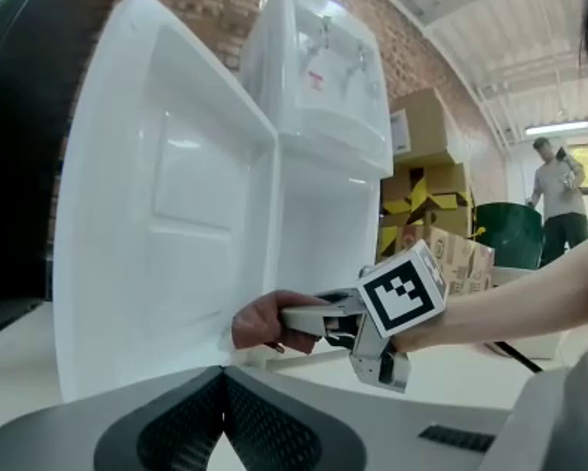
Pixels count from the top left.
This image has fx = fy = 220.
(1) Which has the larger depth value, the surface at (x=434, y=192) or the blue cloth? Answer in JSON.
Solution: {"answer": null}
(2) camera to the surface at (x=377, y=297) distance pls
Report lengths in millimetres. Answer in JSON.
Solution: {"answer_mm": 224}
(3) distance from camera to the door @ (x=155, y=204), in millimetres? Answer in JSON.
Solution: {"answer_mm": 172}
(4) How far away does the surface at (x=330, y=404) sit from the point where this was shot, in millimetres? Answer in JSON.
Solution: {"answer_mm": 69}
